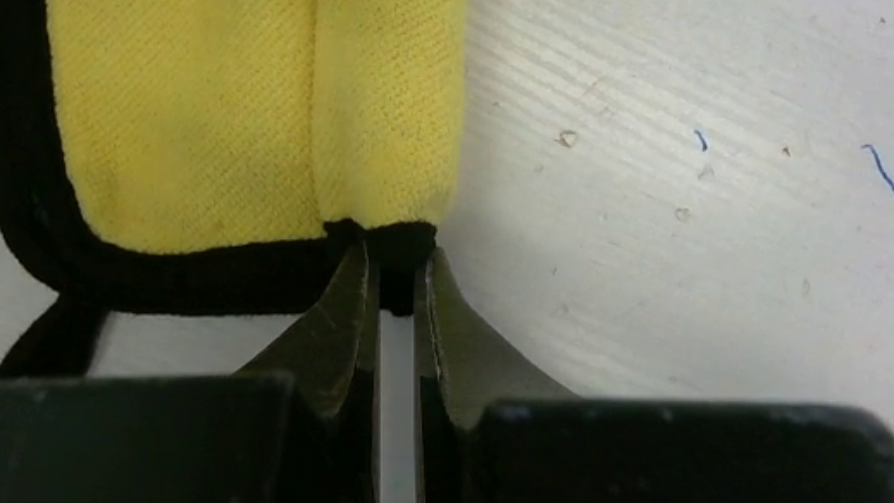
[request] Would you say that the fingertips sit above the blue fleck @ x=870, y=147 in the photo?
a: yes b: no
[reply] b: no
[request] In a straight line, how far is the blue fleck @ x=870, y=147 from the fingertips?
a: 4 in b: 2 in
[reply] a: 4 in
